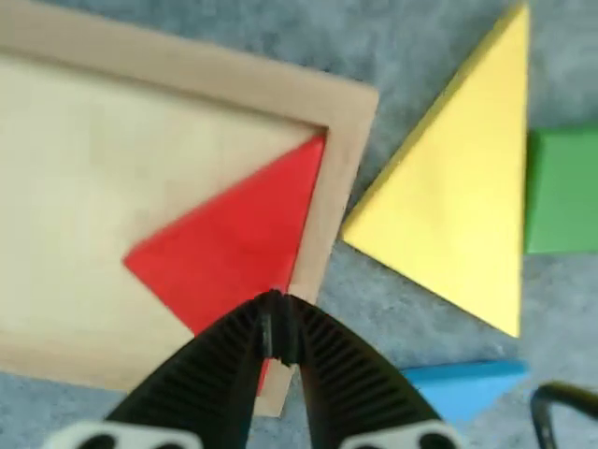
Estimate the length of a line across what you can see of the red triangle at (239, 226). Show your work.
Real span ~ 3.3 cm
Endpoints: (219, 193), (276, 287)
Apparent span = sqrt((276 - 219)**2 + (287 - 193)**2) = 110 px
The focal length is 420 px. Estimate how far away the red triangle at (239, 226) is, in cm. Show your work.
Depth = focal length * real span / apparent span = 420 * 3.3 / 110 = 12.6 cm
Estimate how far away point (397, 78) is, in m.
0.104
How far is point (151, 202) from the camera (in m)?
0.121
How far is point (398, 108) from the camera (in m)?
0.108
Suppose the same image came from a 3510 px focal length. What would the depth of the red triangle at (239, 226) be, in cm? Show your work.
Depth = focal length * real span / apparent span = 3510 * 3.3 / 110 = 105.3 cm
